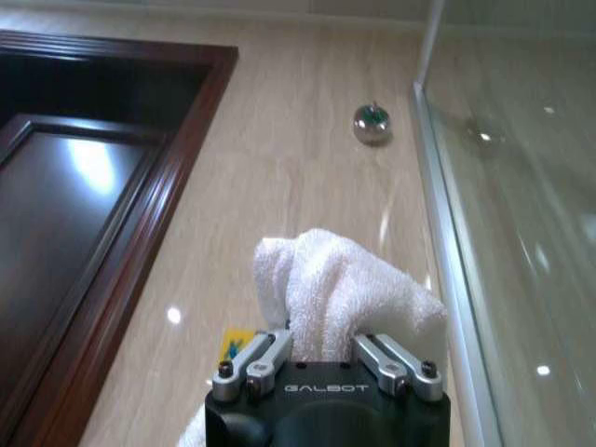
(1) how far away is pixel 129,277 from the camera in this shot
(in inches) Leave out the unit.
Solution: 19.7
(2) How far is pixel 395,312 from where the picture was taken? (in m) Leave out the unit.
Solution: 0.189
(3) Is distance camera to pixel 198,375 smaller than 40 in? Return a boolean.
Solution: true
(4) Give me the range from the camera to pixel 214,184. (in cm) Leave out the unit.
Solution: 64.8
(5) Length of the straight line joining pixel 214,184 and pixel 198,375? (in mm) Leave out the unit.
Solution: 316
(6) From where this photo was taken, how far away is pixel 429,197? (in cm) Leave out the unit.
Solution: 59.9
